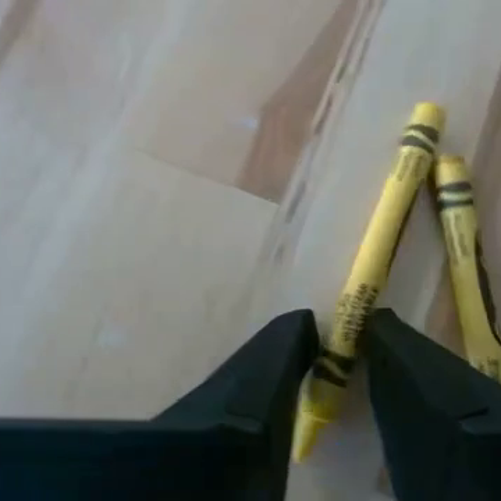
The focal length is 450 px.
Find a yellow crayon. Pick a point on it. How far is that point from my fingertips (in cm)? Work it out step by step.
Where the fingertips would meet: pixel (335, 333), depth ≈ 11.0 cm
Yellow crayon: pixel (323, 387), depth ≈ 9.0 cm
Ahead = object depth − fingertip depth = 9.0 − 11.0 = -2.0 cm
Right of the fingertips ≈ -0.4 cm
Down from the fingertips ≈ 0.7 cm
Distance = √(ahead² + right² + down²) = √((-2.0)² + (-0.4)² + 0.7²) = 2.2 cm
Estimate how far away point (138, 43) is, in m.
0.109
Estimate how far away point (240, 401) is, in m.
0.062
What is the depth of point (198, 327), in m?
0.096
